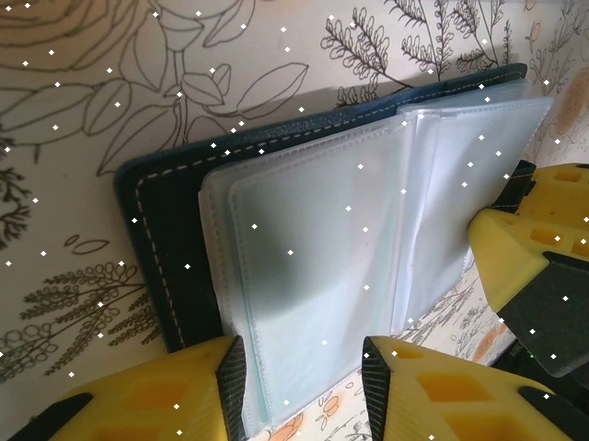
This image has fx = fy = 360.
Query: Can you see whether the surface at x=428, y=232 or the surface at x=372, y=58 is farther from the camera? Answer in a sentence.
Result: The farther one is the surface at x=428, y=232.
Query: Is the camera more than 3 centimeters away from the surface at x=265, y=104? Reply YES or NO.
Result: YES.
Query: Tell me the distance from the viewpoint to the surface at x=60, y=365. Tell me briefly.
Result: Roughly 7.3 centimeters from the viewpoint.
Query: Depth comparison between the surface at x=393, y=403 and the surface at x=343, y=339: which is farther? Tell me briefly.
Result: Looks like the surface at x=343, y=339.
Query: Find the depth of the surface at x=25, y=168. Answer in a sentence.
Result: Its depth is about 5.7 centimeters.
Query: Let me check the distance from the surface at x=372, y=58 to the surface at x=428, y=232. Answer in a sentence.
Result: It comes to 6.6 centimeters.
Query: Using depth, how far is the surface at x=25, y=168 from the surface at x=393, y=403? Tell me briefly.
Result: Looks like 7.6 centimeters.
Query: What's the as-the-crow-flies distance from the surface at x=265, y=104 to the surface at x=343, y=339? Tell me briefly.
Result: roughly 8.5 centimeters
